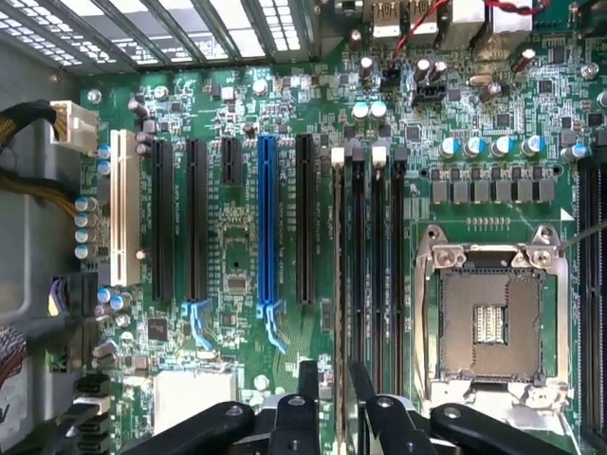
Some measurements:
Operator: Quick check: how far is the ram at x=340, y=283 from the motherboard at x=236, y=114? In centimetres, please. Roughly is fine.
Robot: Estimated: 11 cm.
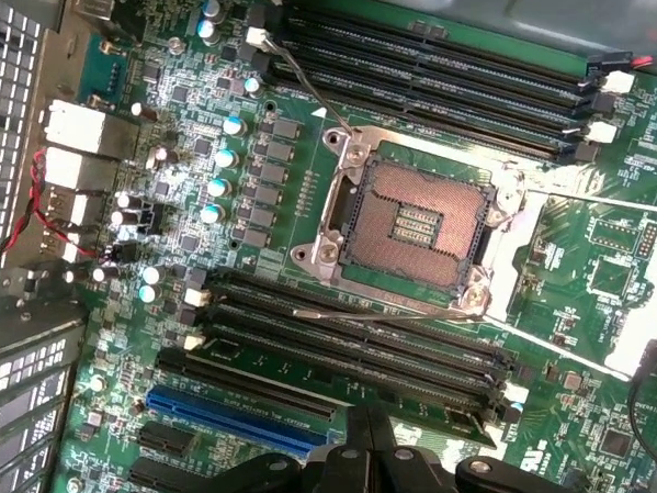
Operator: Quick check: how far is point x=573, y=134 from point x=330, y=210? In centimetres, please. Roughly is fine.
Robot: Estimated: 11 cm.
